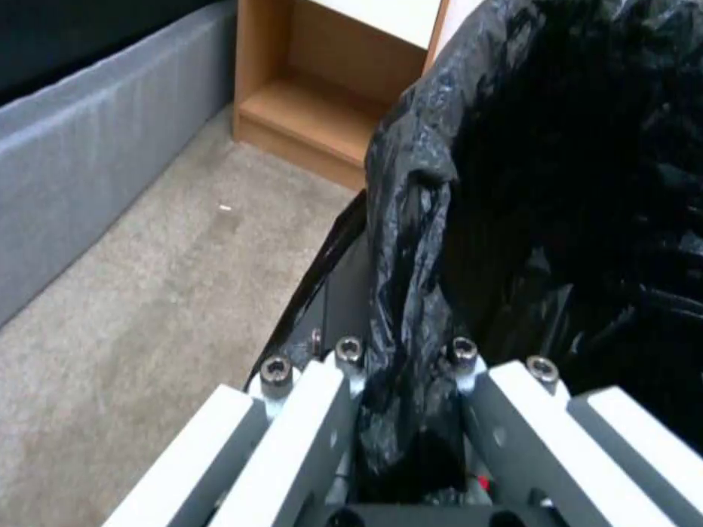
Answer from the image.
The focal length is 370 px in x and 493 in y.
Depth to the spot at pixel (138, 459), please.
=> 41.6 centimetres
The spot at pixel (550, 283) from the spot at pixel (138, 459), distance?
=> 44.3 centimetres
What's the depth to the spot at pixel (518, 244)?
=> 20.1 centimetres
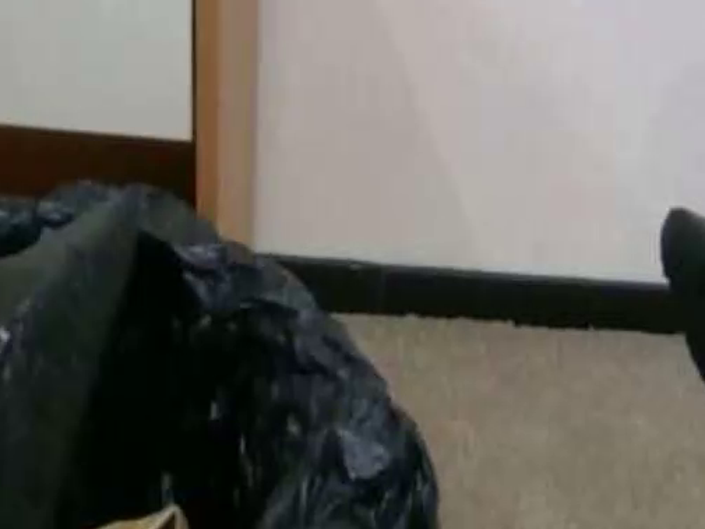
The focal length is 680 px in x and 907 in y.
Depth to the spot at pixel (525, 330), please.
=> 79.4 centimetres
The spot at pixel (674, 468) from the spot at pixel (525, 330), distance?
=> 19.3 centimetres
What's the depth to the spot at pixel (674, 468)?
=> 66.6 centimetres
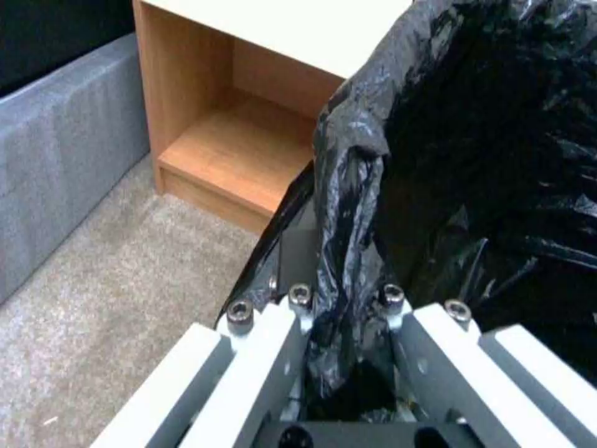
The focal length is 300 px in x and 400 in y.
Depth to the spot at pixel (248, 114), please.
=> 71.5 centimetres
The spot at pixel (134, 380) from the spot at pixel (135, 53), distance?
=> 43.9 centimetres
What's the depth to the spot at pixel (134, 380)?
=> 40.4 centimetres
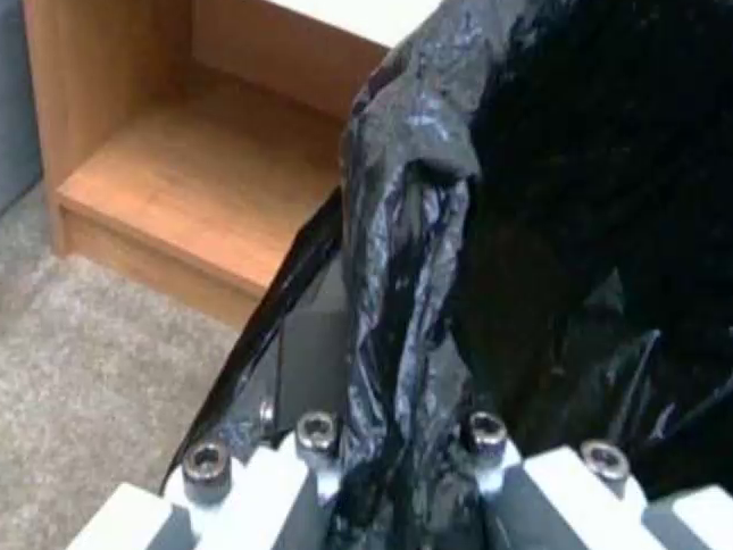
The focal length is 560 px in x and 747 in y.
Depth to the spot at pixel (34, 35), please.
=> 47.4 centimetres
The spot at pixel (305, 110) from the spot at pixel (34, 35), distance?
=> 36.0 centimetres
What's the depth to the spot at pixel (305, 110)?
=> 76.6 centimetres
